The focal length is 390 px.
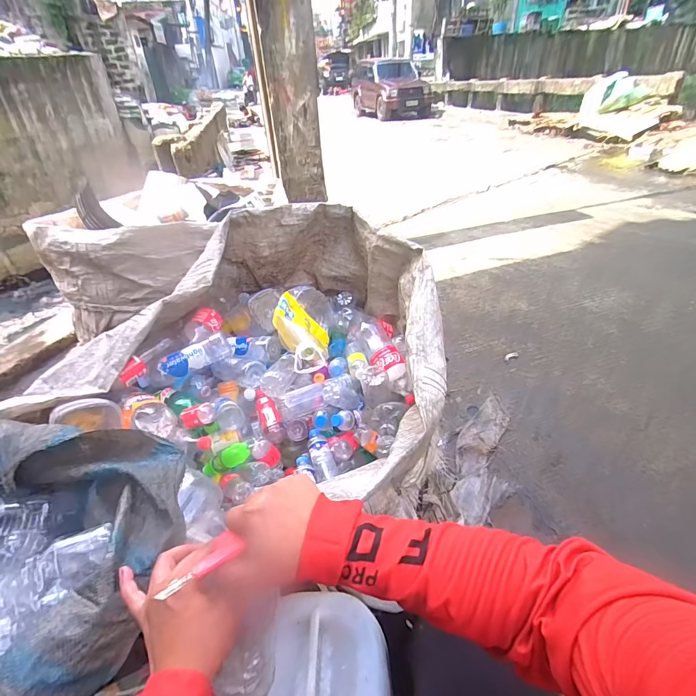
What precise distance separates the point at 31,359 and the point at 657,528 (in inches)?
112.12

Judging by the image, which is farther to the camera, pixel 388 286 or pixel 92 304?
pixel 92 304

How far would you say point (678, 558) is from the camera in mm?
1093

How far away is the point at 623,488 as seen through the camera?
4.033 feet

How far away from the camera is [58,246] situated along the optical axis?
4.991 feet

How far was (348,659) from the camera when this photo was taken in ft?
2.014

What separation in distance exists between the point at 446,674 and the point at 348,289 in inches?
47.26

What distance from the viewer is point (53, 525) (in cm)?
63.0

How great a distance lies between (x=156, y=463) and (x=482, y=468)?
3.613 feet

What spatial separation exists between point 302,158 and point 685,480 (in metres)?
2.398

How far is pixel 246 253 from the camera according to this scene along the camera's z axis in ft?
4.564

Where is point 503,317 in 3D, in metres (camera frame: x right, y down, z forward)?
(0.858, -0.169, 2.134)

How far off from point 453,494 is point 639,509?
55.6 centimetres

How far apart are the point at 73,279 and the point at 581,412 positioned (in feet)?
6.967

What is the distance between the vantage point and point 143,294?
5.159ft

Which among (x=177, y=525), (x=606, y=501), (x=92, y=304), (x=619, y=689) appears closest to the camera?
(x=619, y=689)

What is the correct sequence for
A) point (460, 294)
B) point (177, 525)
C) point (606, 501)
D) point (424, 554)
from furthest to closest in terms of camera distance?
point (460, 294) > point (606, 501) > point (177, 525) > point (424, 554)

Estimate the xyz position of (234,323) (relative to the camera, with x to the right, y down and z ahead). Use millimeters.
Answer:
(-436, -95, 1484)

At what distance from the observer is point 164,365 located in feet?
3.732

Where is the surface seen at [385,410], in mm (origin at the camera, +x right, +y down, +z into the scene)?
(103, 169, 1054)

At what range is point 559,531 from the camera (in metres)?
1.165

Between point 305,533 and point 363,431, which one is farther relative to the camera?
point 363,431

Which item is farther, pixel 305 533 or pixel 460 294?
pixel 460 294
